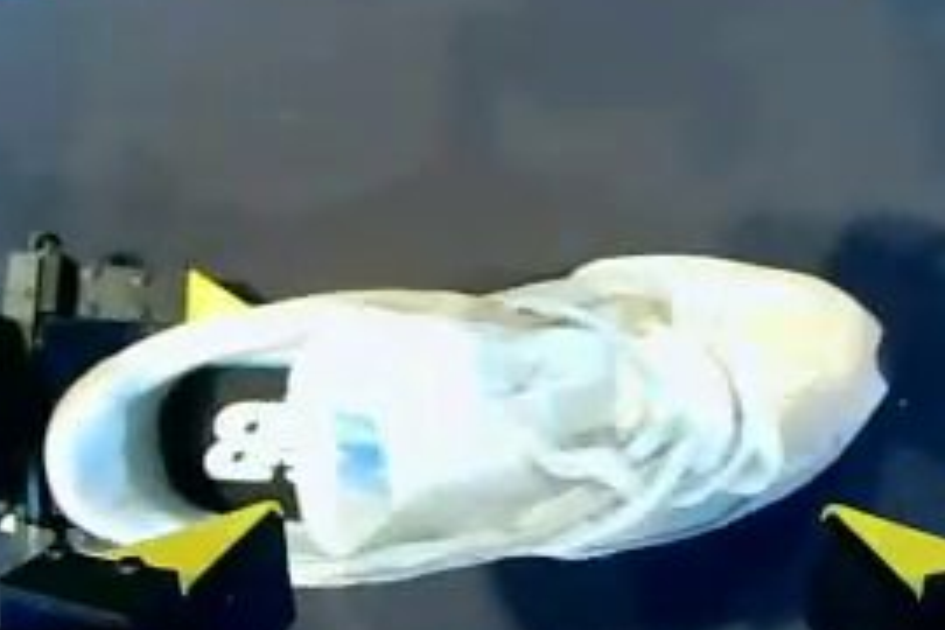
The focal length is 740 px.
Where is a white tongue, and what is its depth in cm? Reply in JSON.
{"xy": [414, 414], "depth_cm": 19.4}
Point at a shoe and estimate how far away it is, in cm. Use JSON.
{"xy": [631, 404], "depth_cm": 20.8}
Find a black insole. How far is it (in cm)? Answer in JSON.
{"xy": [218, 460], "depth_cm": 23.9}
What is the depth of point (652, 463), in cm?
20.5
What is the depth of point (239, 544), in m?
0.09
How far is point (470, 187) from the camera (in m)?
0.30
